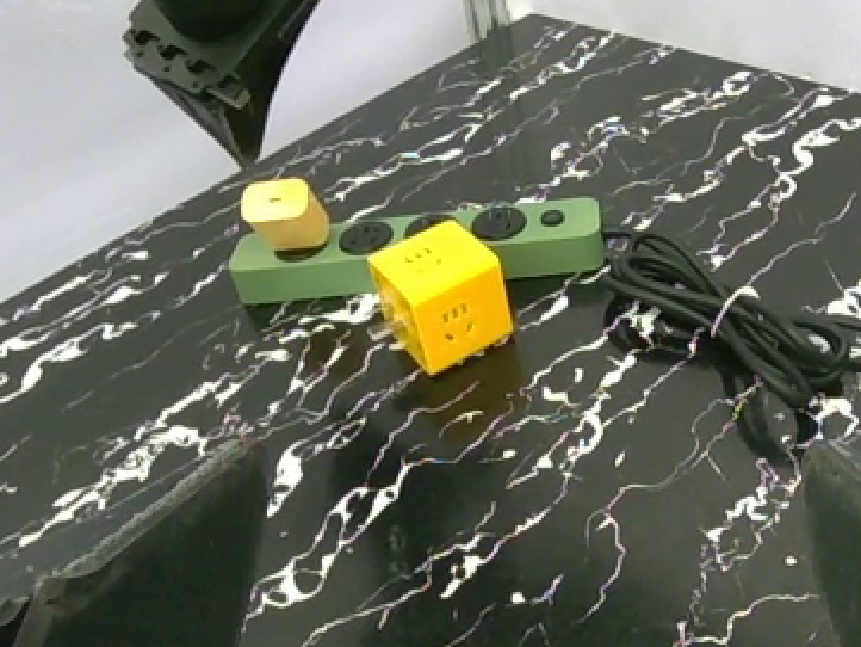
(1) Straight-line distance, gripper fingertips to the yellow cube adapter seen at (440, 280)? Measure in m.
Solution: 0.384 metres
